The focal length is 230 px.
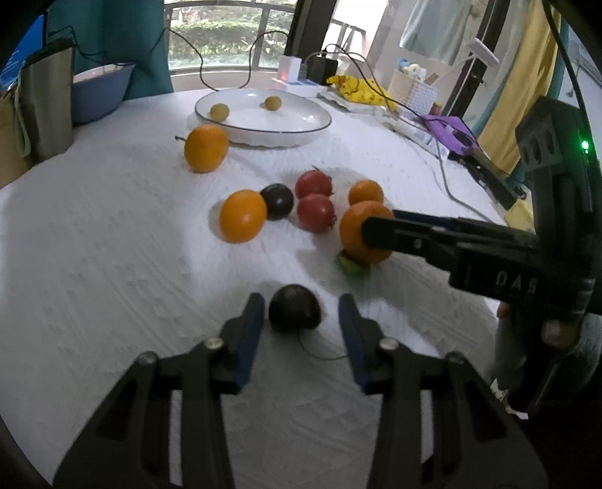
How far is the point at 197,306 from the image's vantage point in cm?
11.9

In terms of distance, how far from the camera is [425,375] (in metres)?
0.063

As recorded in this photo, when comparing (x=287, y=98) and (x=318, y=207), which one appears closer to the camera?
(x=318, y=207)

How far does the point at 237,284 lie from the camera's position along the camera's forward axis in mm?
135

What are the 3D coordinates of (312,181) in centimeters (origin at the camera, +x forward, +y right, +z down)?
(17.9, 1.0, -4.9)

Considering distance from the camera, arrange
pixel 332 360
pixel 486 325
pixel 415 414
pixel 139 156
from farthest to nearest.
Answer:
1. pixel 139 156
2. pixel 486 325
3. pixel 332 360
4. pixel 415 414

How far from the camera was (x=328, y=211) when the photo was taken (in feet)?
0.536

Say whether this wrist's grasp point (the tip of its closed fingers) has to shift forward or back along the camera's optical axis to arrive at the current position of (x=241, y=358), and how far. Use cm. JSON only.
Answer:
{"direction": "back", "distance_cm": 5.6}

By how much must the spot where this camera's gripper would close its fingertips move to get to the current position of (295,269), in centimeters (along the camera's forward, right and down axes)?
(2.1, -0.2, -1.7)

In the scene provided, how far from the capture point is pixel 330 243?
0.566 ft

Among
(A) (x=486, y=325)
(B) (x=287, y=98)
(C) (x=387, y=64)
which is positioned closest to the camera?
(A) (x=486, y=325)

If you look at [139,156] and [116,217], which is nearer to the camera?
[116,217]

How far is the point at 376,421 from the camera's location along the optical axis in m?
0.097

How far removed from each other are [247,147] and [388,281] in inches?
7.66

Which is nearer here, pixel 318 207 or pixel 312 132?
pixel 318 207

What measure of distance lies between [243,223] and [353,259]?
7.9 cm

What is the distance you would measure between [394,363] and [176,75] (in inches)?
79.09

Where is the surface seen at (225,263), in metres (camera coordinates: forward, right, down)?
(0.141, -0.047, 0.014)

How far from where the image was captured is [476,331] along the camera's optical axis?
0.485 feet

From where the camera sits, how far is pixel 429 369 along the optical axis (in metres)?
0.065

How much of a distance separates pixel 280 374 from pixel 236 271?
6.7 cm

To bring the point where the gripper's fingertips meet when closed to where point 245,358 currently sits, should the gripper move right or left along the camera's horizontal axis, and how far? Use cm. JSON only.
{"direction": "left", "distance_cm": 2.0}

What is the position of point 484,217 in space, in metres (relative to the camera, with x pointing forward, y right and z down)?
(0.267, 0.282, -0.038)

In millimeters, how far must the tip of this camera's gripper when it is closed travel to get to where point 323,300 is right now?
19

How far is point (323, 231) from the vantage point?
178 millimetres

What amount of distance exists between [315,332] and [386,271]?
0.253ft

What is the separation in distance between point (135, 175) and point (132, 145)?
0.070 meters
